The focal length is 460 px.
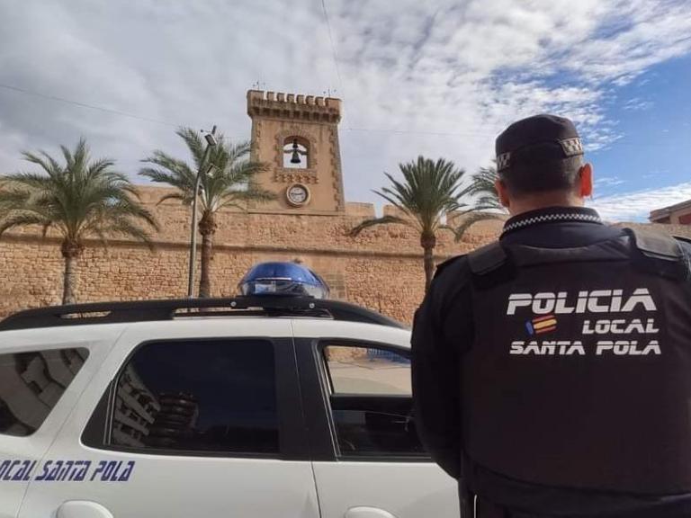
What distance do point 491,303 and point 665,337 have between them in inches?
13.8

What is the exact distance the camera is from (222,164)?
14.7 m

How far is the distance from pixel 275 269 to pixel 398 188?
45.1 feet

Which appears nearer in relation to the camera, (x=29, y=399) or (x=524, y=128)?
(x=524, y=128)

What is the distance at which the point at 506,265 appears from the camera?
3.62ft

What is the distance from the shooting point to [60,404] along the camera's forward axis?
66.5 inches

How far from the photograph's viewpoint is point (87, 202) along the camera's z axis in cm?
1345

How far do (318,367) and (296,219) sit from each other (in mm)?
18221

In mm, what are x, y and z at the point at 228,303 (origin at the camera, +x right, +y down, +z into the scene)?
(-580, 221, 2251)

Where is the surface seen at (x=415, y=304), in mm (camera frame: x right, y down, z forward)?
(3095, 2026, 20509)

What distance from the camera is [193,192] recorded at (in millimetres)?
14212

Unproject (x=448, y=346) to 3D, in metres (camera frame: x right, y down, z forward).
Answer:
(0.26, 0.22, 1.18)

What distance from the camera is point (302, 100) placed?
86.4 ft

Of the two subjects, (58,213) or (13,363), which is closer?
(13,363)

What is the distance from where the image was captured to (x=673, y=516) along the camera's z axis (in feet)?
2.99

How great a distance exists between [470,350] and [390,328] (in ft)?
2.97

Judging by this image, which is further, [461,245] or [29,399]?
[461,245]

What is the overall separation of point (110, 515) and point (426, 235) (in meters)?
15.9

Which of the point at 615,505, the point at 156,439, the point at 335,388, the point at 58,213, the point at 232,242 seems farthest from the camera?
the point at 232,242

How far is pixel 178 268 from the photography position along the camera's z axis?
1800 centimetres

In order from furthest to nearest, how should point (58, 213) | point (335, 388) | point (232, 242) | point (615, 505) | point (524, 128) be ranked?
point (232, 242)
point (58, 213)
point (335, 388)
point (524, 128)
point (615, 505)

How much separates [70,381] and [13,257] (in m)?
18.1

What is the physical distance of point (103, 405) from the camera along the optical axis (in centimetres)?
170
